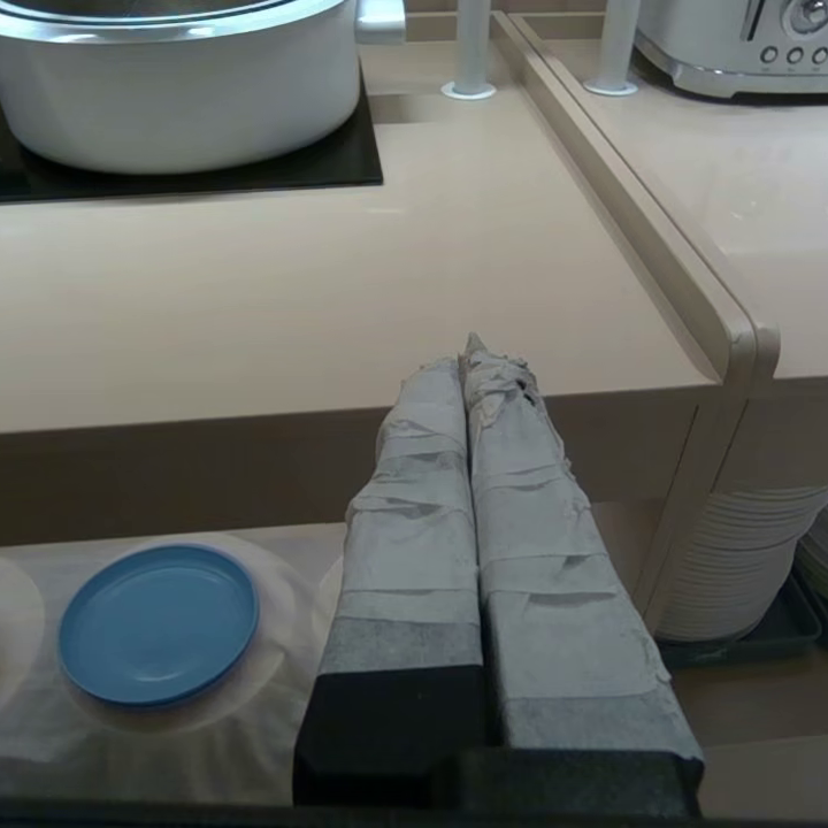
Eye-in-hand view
More than 8.4 centimetres wide: is that true of the blue plate seen at <161, 616>? (yes/no)
=> Yes.
